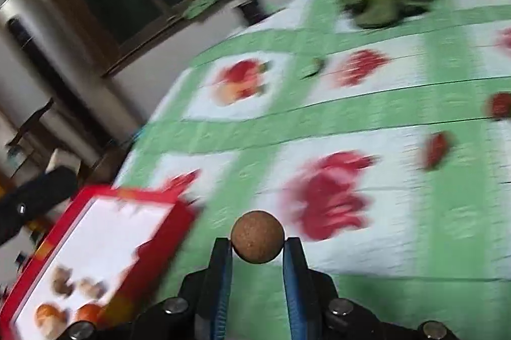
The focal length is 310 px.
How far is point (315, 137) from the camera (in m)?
0.29
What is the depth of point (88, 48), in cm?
179.9
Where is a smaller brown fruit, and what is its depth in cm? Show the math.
Pixel: (257, 244)
Edges: (230, 237), (284, 237)
Size in the image = 284 - 230 = 54 px
True size ≈ 2.1 cm
Distance = focal length * true size / size in the image = 310 * 2.1 / 54 = 12.1 cm
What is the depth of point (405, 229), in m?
0.17
